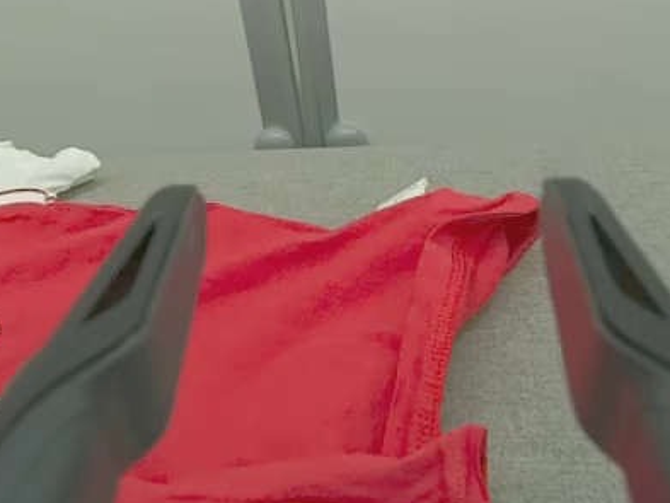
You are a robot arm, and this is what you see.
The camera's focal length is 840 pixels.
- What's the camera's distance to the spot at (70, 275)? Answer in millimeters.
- The spot at (70, 275) sits about 378 mm away.
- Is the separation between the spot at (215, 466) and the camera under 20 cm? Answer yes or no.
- no
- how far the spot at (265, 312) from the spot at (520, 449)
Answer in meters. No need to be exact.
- My estimate is 0.11 m.
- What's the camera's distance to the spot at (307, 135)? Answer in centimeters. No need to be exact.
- It's about 80 cm away.
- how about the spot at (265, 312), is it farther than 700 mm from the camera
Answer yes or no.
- no
